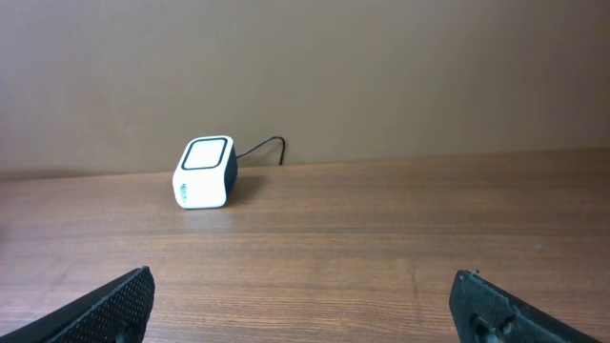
[request] For this image, determine the depth of the white box-shaped scanner. Use inches. Digits only.
[reply] 19.8
